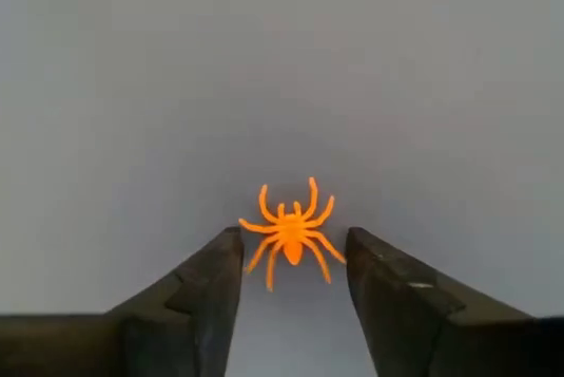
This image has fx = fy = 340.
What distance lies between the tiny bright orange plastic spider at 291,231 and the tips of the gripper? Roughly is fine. 1 centimeter in a straight line.
